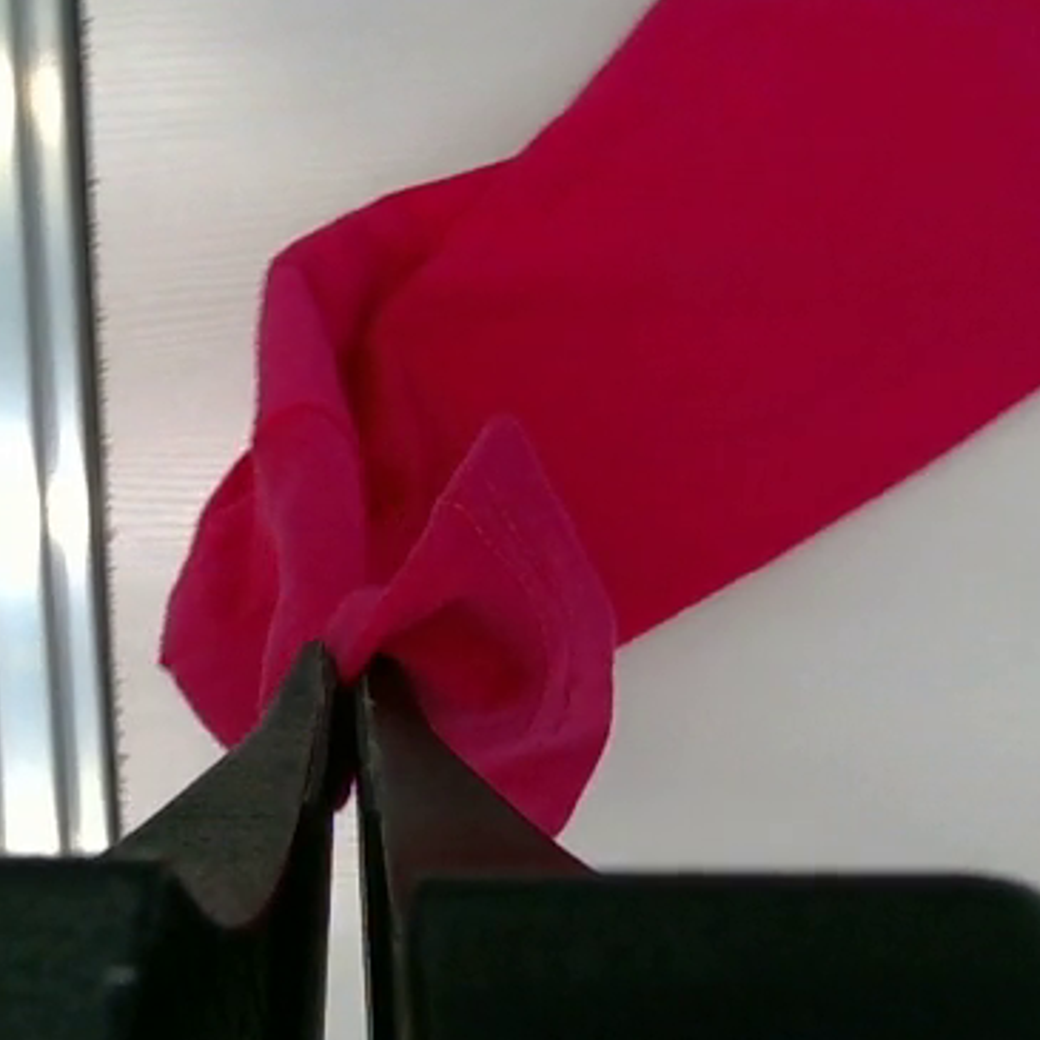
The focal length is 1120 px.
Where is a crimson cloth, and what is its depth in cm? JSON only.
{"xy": [924, 143], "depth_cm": 38.9}
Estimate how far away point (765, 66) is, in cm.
39.5
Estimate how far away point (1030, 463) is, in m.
0.407
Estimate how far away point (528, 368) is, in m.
0.397
